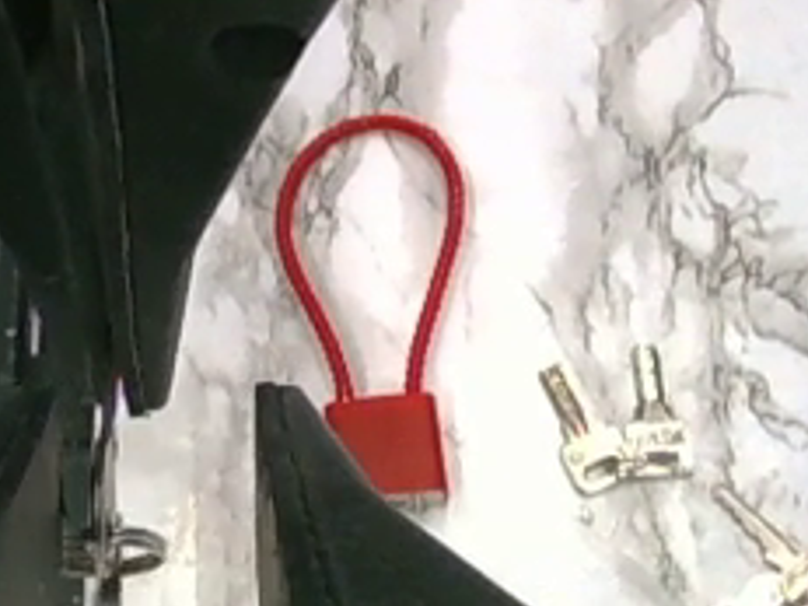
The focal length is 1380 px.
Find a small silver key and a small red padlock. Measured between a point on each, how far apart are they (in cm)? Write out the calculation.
Small silver key: at (659, 446), depth ≈ 39.6 cm
Small red padlock: at (393, 436), depth ≈ 39.9 cm
Gap across the image ≈ 7.7 cm
Depth gap = 39.9 − 39.6 = 0.3 cm
Distance = √(gap across the image² + depth gap²) = √(7.7² + 0.3²) = 7.7 cm
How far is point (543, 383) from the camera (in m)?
0.413
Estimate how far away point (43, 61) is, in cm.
11.6
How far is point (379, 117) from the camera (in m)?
0.469
